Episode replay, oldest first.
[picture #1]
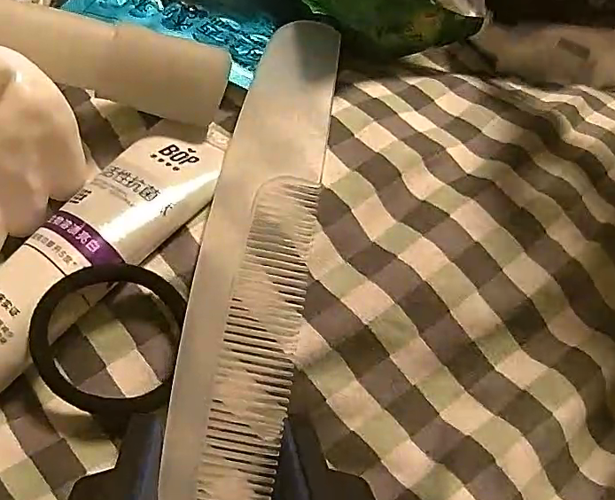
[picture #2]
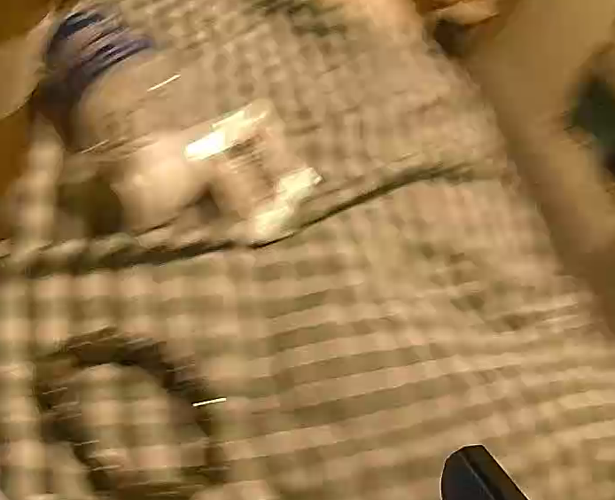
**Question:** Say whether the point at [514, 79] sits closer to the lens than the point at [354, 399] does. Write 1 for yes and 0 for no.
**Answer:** 0

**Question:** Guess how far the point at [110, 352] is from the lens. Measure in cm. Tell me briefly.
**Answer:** 20.3 cm.

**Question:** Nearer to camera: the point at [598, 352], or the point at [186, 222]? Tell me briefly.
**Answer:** The point at [186, 222] is nearer.

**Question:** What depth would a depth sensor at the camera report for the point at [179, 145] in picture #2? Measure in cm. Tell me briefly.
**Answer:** It's roughly 24.7 cm from the lens.

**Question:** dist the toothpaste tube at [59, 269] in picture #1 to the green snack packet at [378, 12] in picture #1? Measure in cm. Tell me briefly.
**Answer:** I'd say 12.7 cm.

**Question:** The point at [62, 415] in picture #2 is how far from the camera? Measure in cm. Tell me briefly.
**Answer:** 17.5 cm from the camera.

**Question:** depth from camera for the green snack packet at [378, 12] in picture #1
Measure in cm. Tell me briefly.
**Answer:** The camera is 16.8 cm from the green snack packet at [378, 12] in picture #1.

